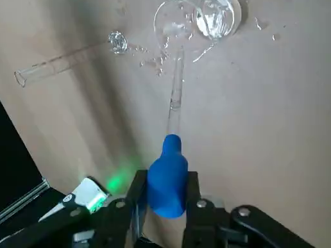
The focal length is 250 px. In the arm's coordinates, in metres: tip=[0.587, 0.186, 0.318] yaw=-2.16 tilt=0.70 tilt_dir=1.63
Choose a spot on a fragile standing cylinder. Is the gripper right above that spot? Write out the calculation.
Fragile standing cylinder: pixel (66, 62)
Spot straight below the gripper: (290, 46)
Offset right in the picture ≈ -0.382 m
Offset up in the picture ≈ -0.058 m
Picture right, in the arm's axes = (cos(yaw), sin(yaw)) = (cos(-2.16), sin(-2.16)) = (-0.556, -0.831)
Picture up, in the arm's axes = (-sin(yaw), cos(yaw)) = (0.831, -0.556)
Move = offset right × picture right + offset up × picture up = -0.382 × (-0.556, -0.831) + (-0.058) × (0.831, -0.556) = (0.164, 0.350) m
Goal = tip + move = (0.587, 0.186) + (0.164, 0.350) = (0.751, 0.536) m
Distance to move = √(0.164² + 0.350²) = 0.387 m
Lined up (within 0.02 m)? 0.387 ≥ 0.02, so no
